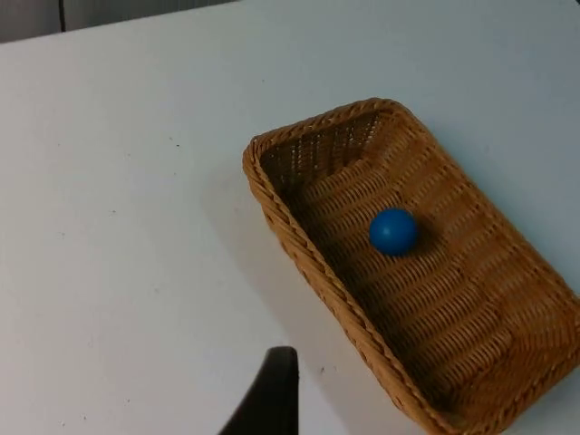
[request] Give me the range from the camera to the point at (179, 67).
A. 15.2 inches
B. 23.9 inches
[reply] B
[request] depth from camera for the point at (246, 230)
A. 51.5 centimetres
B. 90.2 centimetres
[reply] A
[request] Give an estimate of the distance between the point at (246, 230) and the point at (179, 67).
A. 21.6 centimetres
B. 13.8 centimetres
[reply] A
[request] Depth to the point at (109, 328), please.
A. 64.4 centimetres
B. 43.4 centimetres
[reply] B
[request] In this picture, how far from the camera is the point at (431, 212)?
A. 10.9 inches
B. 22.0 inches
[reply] B
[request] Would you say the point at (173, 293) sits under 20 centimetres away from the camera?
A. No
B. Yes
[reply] A
